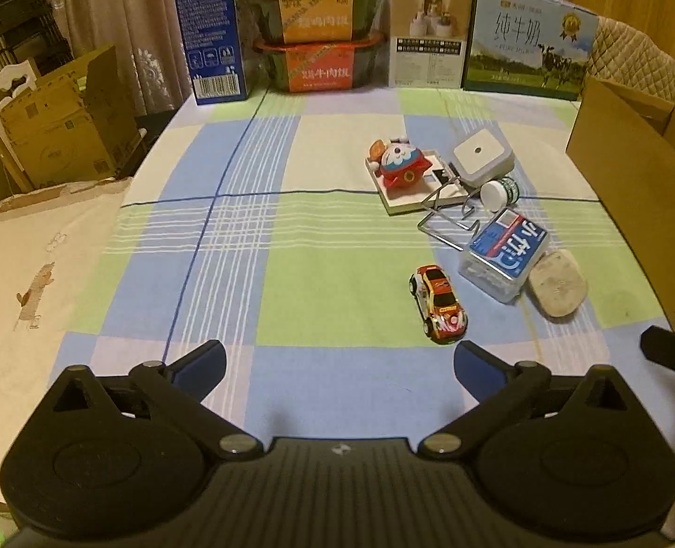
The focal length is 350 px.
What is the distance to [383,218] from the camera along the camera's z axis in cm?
32.9

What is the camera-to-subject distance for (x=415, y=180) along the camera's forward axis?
34.0cm

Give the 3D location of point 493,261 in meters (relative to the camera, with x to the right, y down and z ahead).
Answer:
(0.122, -0.009, 0.255)

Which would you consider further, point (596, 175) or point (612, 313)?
point (596, 175)

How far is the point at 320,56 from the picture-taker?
1.440 feet

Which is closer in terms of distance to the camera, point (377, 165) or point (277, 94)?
point (377, 165)

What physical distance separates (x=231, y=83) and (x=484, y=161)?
393mm

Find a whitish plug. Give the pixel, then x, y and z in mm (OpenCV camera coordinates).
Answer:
(482, 155), at (151, -122, 328)

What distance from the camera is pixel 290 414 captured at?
0.711 ft

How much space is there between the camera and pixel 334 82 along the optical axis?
0.487 metres

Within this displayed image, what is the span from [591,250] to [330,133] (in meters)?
0.344

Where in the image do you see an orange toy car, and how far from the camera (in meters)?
(437, 300), 0.247 meters

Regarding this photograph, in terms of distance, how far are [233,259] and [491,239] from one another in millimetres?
224

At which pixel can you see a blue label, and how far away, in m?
[505, 252], 0.259 m

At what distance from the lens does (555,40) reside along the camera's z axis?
41.7 cm

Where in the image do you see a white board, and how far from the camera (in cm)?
(395,200), 33.9 cm

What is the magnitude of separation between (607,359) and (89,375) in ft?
1.089

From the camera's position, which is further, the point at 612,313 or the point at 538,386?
the point at 612,313

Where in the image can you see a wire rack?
(447,223)

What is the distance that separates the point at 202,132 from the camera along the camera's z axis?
44.1 centimetres

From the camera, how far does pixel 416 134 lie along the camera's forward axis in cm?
41.9

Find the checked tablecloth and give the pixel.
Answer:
(301, 289)

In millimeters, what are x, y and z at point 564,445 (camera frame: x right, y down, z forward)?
(45, 35, 52)
